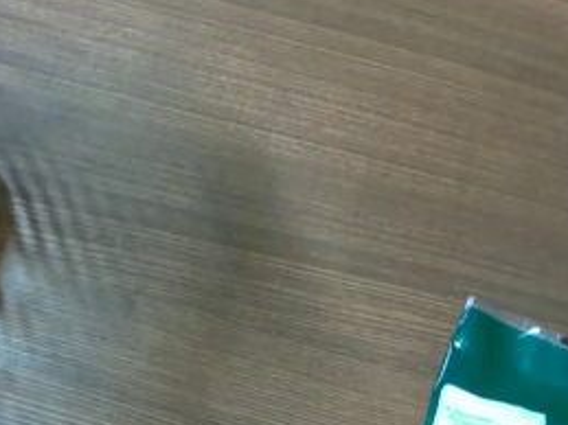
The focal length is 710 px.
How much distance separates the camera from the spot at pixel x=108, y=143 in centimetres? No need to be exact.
Around 38 cm.
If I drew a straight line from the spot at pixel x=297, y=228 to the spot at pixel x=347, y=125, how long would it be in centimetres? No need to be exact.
Around 7 cm.
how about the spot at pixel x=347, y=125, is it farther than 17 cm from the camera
Yes.
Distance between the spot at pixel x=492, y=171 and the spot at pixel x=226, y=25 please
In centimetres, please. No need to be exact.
Around 17 cm.
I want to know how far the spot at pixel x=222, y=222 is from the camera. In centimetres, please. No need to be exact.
Around 37 cm.
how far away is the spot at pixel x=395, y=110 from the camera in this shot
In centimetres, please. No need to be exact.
Around 40 cm.
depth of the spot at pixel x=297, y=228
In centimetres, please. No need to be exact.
Around 37 cm.
